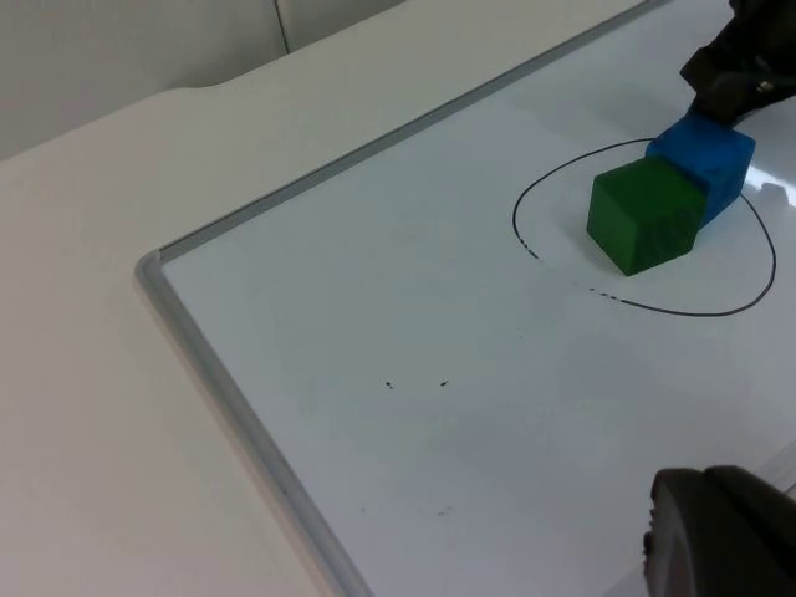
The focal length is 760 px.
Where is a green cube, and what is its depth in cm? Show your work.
Location: (648, 208)
Edge pixels: (590, 234), (701, 191)
Size in pixels = sqrt((701 - 590)^2 + (234 - 191)^2) = 119 px
Actual size ≈ 7.5 cm
Distance = focal length * actual size / size in pixels = 760 * 7.5 / 119 = 47.9 cm
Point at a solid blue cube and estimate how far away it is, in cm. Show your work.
Location: (714, 154)
Edge pixels: (679, 121), (738, 195)
Size in pixels = sqrt((738 - 679)^2 + (195 - 121)^2) = 95 px
Actual size ≈ 6.4 cm
Distance = focal length * actual size / size in pixels = 760 * 6.4 / 95 = 51.2 cm
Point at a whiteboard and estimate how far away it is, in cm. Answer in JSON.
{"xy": [463, 417], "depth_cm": 44.2}
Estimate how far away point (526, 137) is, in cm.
60.3
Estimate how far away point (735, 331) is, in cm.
46.0
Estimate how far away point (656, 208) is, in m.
0.47
